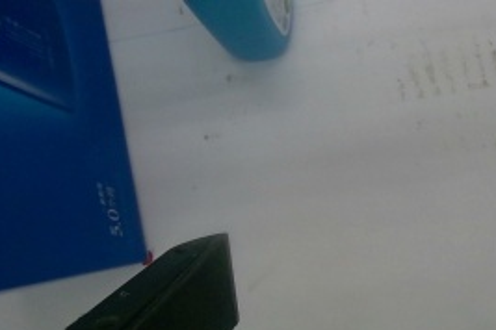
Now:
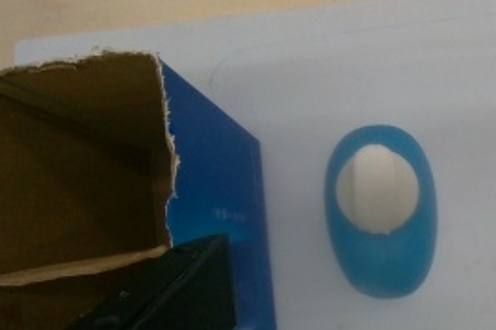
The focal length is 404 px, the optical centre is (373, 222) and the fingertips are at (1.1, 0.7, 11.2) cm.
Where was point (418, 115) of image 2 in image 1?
out of view
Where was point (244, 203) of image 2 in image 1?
out of view
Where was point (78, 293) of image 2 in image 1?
out of view
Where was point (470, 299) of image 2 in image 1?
[366, 89]
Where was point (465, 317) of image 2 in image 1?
[361, 113]
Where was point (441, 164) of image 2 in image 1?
out of view
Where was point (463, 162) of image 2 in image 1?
out of view
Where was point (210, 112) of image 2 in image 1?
out of view
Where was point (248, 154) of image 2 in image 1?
out of view
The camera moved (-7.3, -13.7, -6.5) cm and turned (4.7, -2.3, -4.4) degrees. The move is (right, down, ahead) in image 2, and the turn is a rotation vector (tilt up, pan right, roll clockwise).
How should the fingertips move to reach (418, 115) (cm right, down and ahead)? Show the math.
Match in image 1: out of view, so can't triangulate
Depth: about 35.4 cm
Right of the camera = (x - centre x) * depth / focal length = (418 - 373) * 35.4 / 404 = 3.9 cm
Down from the camera = (y - centre y) * depth / focal length = (115 - 222) * 35.4 / 404 = -9.4 cm
Offset = (right, down, depth) - fingertips = (3.9, -9.4, 35.4) - (1.1, 0.7, 11.2) = (2.8, -10.1, 24.2) cm
Between the fingers? no
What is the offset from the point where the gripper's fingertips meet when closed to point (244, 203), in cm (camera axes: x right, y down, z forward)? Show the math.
Match in image 1: out of view, so can't triangulate
Depth: about 29.9 cm
Right of the camera = (x - centre x) * depth / focal length = (244 - 373) * 29.9 / 404 = -9.5 cm
Down from the camera = (y - centre y) * depth / focal length = (203 - 222) * 29.9 / 404 = -1.4 cm
Offset = (right, down, depth) - fingertips = (-9.5, -1.4, 29.9) - (1.1, 0.7, 11.2) = (-10.6, -2.1, 18.7) cm
Between the fingers? no
